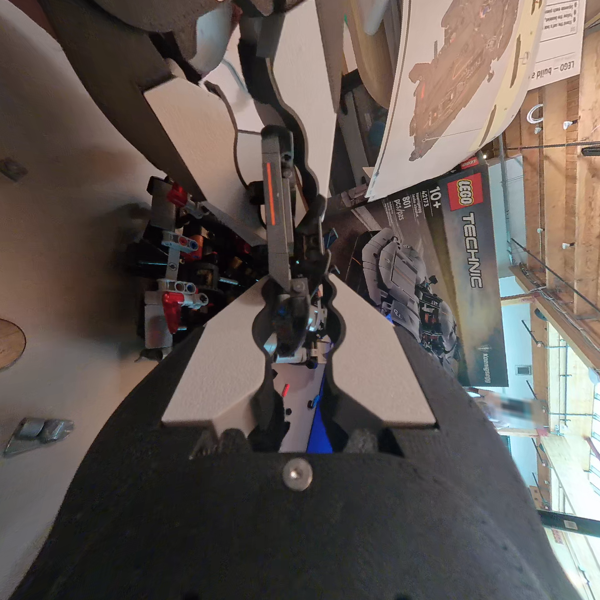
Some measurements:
- distance camera to the spot at pixel column 121, row 41 (m): 0.073
- the spot at pixel column 156, row 527 distance from lens (m): 0.043
- farther from viewpoint the spot at pixel column 507, row 43 vs the spot at pixel column 7, row 102: spot at pixel column 507, row 43
- sensor-to-spot at pixel column 313, row 55 distance (m): 0.102
- the spot at pixel column 507, row 117 distance from lens (m): 0.300
- distance between the spot at pixel column 121, row 41 and the spot at pixel column 507, row 117 (m): 0.401
